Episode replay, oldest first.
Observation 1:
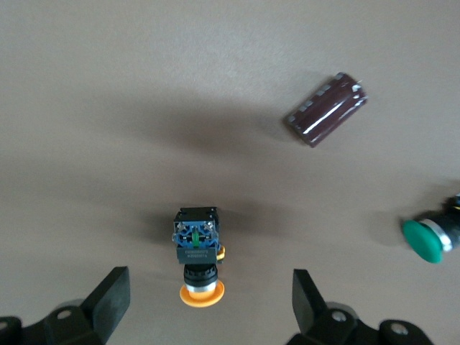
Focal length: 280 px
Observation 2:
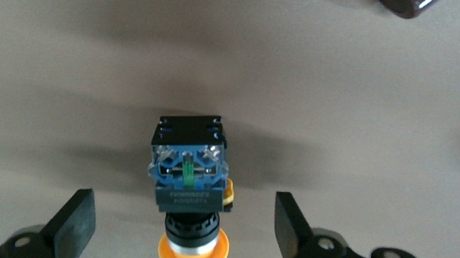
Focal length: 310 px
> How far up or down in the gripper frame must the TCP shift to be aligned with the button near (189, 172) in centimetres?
up by 2.2cm
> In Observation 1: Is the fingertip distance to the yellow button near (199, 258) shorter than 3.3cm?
no
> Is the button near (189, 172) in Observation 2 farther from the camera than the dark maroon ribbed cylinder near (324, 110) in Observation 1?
no
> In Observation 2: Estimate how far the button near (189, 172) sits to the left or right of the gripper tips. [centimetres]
right by 0.2cm
